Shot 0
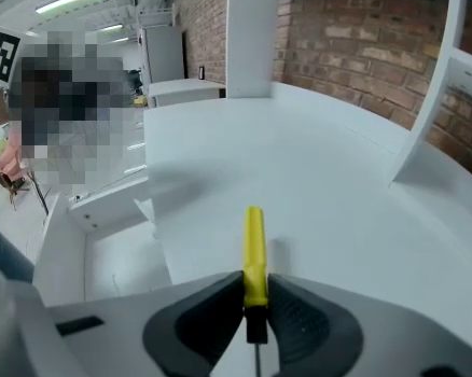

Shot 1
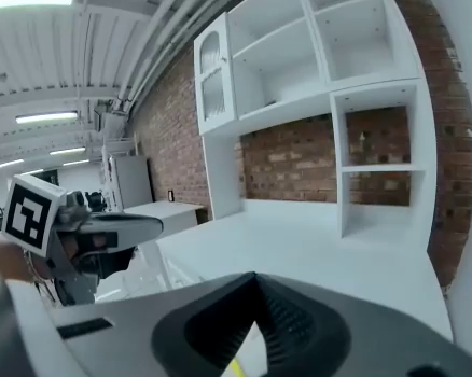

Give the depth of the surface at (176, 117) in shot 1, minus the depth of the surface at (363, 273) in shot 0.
160.9cm

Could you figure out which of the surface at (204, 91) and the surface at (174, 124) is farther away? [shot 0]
the surface at (204, 91)

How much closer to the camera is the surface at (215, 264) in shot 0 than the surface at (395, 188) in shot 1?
37.8cm

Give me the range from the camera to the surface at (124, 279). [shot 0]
24.7cm

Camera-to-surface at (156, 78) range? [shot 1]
202.0cm

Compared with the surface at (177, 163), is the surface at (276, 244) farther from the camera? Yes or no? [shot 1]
no

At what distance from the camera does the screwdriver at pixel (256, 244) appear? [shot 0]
11.8cm

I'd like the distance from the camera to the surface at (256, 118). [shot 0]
46.8cm

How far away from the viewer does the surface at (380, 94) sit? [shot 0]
36.9cm

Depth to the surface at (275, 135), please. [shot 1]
93.3cm

